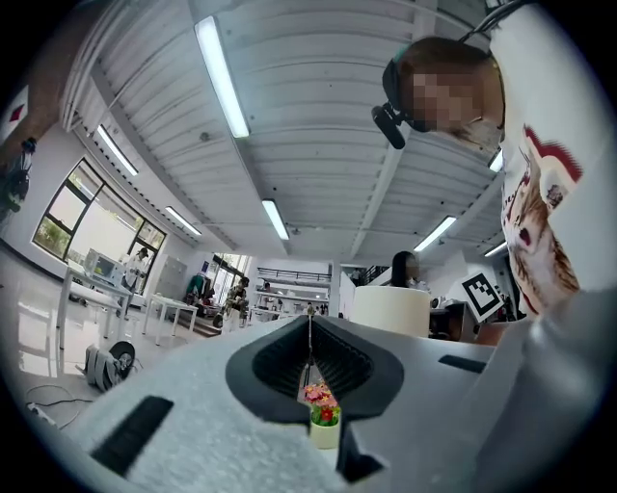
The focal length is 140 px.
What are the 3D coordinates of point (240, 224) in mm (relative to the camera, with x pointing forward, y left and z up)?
(3461, 1709, 521)

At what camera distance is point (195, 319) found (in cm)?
353.0

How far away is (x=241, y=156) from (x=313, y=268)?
3.88 metres

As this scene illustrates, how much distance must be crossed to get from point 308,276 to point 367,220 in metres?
2.77

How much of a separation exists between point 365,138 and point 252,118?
4.599ft

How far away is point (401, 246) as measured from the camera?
362.2cm

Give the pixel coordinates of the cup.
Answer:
[391, 311]

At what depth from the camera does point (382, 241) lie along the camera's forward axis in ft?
11.46

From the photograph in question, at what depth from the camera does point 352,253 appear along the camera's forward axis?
4.04m

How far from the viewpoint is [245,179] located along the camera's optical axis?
2.25 metres

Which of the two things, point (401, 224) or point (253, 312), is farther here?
point (253, 312)

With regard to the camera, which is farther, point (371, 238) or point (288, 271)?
point (288, 271)

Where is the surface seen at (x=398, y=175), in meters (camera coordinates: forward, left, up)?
(1.840, -1.345, 1.041)

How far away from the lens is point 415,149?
143.2 centimetres

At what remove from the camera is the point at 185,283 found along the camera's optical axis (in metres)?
4.15

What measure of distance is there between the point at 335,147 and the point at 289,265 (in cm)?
389.3

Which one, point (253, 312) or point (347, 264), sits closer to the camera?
point (253, 312)

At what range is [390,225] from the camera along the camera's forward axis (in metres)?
2.91
